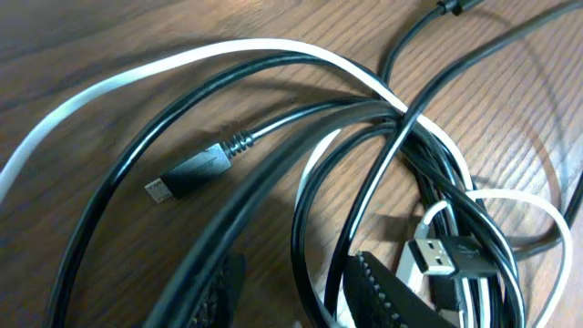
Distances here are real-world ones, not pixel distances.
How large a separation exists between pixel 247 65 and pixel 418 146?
0.251 ft

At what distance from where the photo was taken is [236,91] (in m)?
0.12

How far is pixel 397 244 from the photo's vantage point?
4.79 inches

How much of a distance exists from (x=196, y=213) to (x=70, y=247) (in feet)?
0.12

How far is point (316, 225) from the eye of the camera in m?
0.11

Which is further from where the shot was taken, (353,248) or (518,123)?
(518,123)

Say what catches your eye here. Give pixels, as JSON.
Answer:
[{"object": "black cable", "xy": [209, 164]}]

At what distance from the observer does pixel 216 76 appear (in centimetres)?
11.0

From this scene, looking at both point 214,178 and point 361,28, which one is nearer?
point 214,178

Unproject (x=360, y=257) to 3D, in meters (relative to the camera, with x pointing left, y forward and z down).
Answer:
(-0.020, 0.091, 0.028)

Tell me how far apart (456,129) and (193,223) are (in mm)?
129

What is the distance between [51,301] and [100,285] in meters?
0.01

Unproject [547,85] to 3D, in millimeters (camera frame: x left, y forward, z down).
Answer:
(-152, 176, -48)

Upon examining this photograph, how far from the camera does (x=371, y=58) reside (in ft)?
0.45

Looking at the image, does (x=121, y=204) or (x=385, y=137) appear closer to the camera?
(x=121, y=204)

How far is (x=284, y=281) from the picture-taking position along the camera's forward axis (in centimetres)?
10.5

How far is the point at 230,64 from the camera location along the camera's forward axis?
0.382 ft

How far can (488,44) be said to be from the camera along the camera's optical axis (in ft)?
0.54
